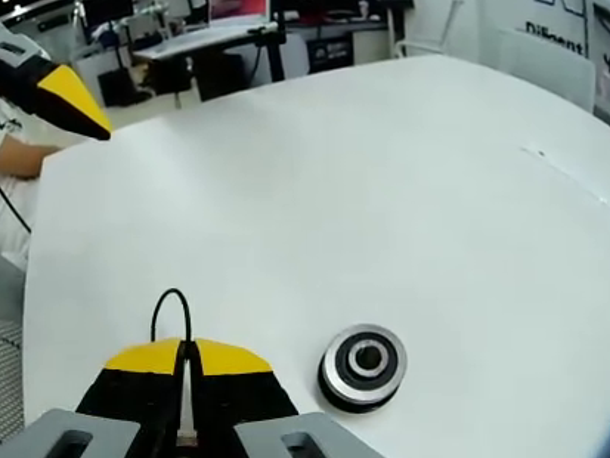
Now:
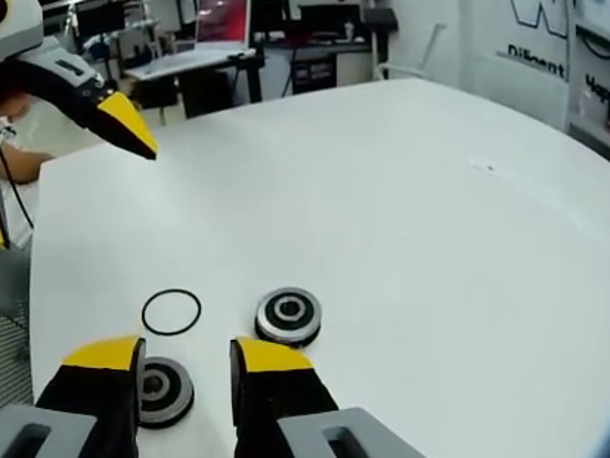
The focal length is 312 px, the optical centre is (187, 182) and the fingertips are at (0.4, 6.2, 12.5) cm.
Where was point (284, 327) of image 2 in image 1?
[361, 385]
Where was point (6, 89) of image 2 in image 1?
out of view
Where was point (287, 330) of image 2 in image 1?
[363, 390]
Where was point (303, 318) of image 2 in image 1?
[385, 372]
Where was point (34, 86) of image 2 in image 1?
out of view
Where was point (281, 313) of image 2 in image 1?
[357, 366]
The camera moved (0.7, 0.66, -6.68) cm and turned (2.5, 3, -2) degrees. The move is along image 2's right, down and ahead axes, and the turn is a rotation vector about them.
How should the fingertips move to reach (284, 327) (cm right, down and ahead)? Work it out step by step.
Match in image 1: (361, 385)
Lens distortion: too large to triangulate
Depth by eye ≈ 16.4 cm
Right of the camera ≈ 5.7 cm
Down from the camera ≈ 8.5 cm
Offset = (right, down, depth) - fingertips = (5.7, 8.5, 16.4) - (0.4, 6.2, 12.5) = (5.3, 2.3, 3.9) cm
Would closing now pinch that exact spot? no
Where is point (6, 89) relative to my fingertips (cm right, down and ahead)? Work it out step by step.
Match in image 1: out of view, so can't triangulate
Depth by eye ≈ 20.4 cm
Right of the camera ≈ -13.9 cm
Down from the camera ≈ -7.2 cm
Offset = (right, down, depth) - fingertips = (-13.9, -7.2, 20.4) - (0.4, 6.2, 12.5) = (-14.3, -13.4, 7.9) cm
Would closing now pinch that exact spot? no
